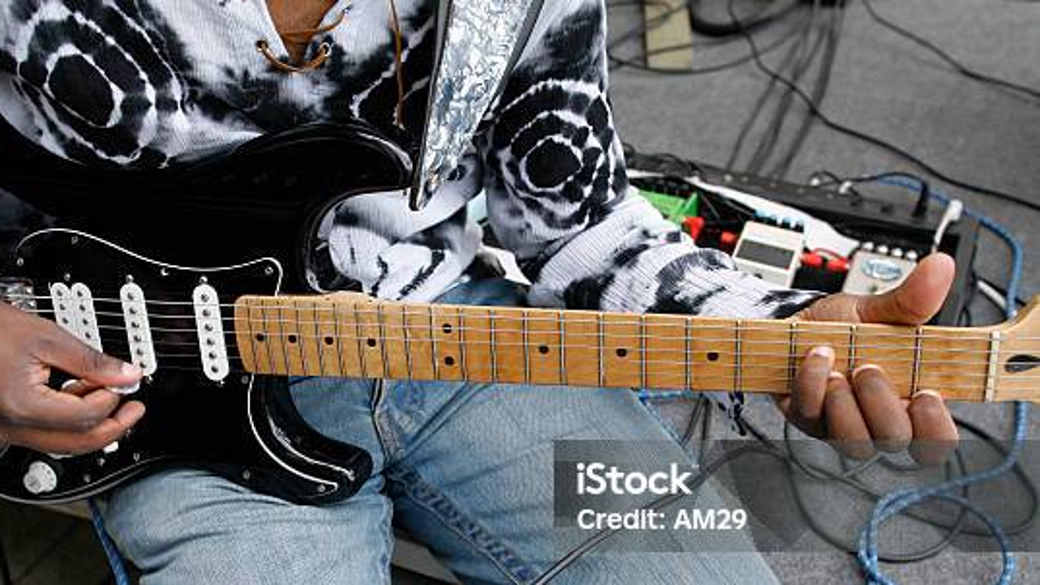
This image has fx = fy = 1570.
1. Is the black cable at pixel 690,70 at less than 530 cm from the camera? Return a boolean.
true
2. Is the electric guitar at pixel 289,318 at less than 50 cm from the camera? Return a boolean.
false
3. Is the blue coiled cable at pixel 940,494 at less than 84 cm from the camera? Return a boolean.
false
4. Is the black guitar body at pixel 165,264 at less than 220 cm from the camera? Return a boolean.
true
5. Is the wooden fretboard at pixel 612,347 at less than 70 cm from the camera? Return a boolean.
false
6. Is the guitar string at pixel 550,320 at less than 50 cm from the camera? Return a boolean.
false
